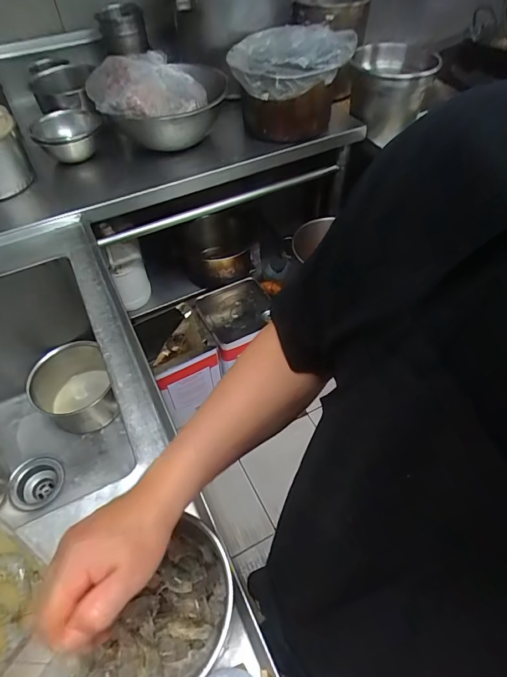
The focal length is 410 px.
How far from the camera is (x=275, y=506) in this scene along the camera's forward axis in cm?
125.0

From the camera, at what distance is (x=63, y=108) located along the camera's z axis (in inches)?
41.14

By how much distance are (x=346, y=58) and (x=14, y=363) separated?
1106 millimetres

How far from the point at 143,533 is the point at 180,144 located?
953 mm

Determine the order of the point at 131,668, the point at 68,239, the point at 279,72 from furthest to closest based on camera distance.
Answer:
the point at 279,72 → the point at 68,239 → the point at 131,668

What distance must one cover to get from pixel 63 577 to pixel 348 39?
3.821ft

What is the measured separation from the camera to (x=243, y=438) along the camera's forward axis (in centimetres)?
39.5

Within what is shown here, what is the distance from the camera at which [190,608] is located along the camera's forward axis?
392mm

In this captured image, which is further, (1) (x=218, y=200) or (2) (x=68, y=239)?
(1) (x=218, y=200)

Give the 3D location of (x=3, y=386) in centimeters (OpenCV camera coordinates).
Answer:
(-66.4, 12.8, 109.1)

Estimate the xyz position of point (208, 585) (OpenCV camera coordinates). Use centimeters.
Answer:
(-4.7, 25.7, 42.7)

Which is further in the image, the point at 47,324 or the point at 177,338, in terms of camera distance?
the point at 177,338

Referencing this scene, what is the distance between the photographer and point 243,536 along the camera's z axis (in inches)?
48.49

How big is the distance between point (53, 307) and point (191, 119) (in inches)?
21.55

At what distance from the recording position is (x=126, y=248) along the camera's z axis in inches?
48.72

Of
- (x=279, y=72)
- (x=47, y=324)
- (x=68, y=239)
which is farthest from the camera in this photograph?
(x=47, y=324)

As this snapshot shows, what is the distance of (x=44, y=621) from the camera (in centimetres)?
27.6

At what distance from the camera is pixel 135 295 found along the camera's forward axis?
1.37 meters

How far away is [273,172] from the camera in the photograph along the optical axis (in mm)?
1085

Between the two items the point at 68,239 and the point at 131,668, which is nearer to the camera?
the point at 131,668

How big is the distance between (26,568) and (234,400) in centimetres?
32.0

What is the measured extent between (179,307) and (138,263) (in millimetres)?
201

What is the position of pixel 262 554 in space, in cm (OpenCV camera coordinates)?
(2.6, 64.8, 123.3)
